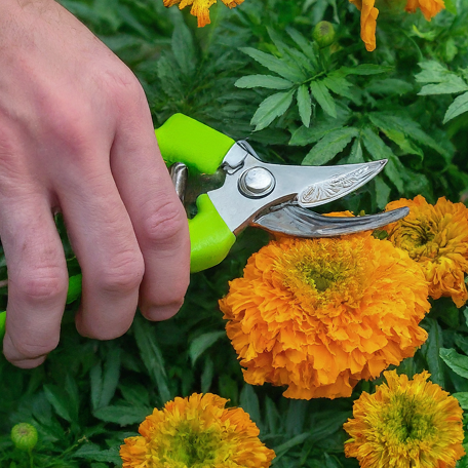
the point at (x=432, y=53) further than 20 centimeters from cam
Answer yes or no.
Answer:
Yes.
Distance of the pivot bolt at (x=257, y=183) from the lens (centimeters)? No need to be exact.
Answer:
Depth: 36 centimeters.
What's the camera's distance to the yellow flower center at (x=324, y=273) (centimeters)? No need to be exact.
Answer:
I'd estimate 36 centimeters.
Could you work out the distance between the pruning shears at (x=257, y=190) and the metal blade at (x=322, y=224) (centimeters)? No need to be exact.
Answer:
It's about 3 centimeters.
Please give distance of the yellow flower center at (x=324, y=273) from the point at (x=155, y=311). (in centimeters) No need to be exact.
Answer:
I get 7 centimeters.
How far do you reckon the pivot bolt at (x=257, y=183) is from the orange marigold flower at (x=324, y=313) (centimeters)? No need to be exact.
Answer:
Best guess: 6 centimeters.
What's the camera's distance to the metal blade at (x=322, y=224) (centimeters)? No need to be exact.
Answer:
About 36 centimeters.
